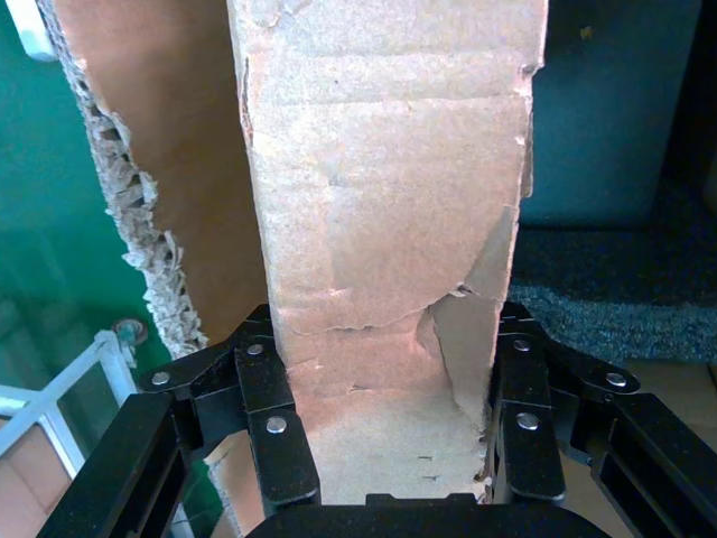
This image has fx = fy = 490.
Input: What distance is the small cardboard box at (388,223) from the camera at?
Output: Close to 10.2 centimetres.
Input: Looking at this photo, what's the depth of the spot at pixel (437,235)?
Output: 10.3 centimetres or so.
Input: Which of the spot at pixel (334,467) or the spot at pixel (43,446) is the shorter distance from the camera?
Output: The spot at pixel (334,467) is closer.
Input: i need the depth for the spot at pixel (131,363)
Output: Estimated at 122.8 centimetres.
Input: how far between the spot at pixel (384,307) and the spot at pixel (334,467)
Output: Looks like 5.2 centimetres.
